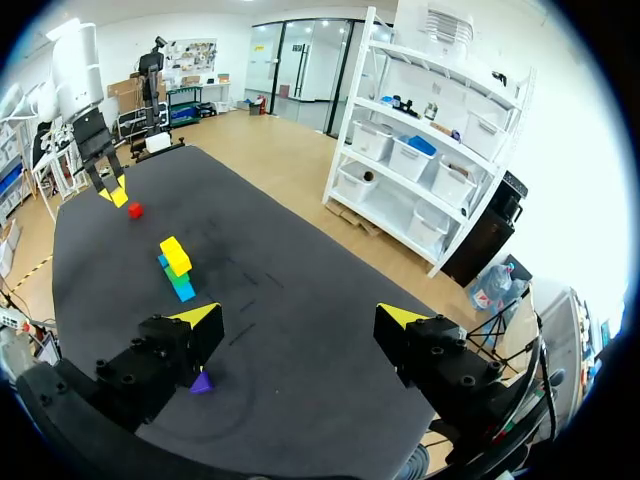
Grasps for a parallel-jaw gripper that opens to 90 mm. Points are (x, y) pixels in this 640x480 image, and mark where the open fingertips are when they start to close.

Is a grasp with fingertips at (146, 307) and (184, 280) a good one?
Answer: No

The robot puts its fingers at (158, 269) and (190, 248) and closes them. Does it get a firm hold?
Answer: Yes

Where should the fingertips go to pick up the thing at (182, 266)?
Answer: [[164, 272], [191, 257]]

